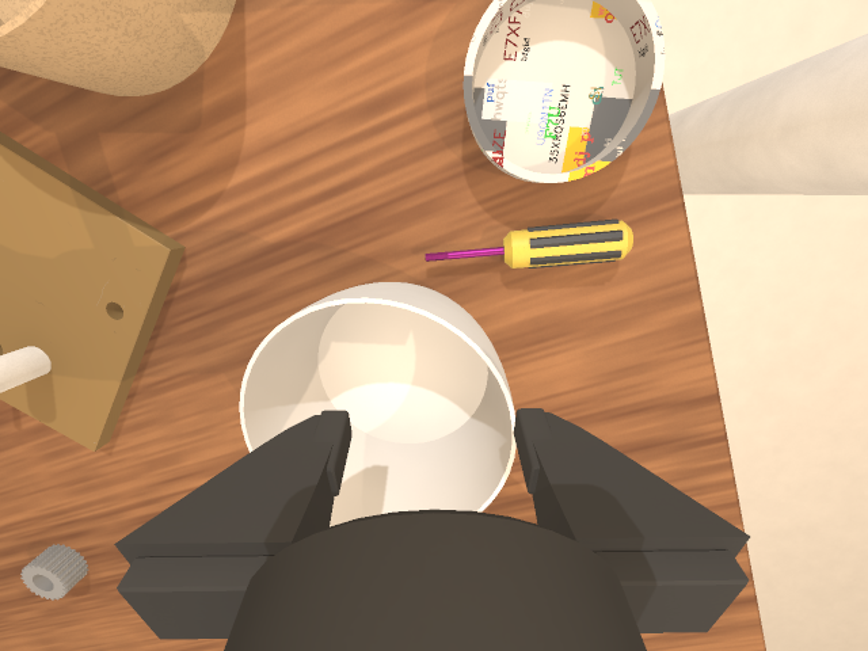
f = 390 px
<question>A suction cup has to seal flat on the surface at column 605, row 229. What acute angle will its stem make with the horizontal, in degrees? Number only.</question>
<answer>40</answer>
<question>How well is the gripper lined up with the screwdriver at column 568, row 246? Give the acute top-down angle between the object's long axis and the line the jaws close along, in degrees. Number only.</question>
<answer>6</answer>
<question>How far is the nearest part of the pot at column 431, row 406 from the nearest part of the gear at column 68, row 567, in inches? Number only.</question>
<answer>9</answer>
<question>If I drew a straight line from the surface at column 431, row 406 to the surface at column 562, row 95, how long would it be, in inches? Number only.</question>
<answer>6</answer>
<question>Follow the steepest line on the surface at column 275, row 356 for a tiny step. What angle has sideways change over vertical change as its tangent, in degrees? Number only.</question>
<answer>4</answer>
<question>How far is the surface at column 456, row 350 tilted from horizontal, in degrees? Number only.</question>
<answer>0</answer>
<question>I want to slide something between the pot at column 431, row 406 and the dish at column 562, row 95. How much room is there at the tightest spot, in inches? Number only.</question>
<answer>2</answer>
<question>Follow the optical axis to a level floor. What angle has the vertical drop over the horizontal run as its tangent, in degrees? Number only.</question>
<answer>70</answer>
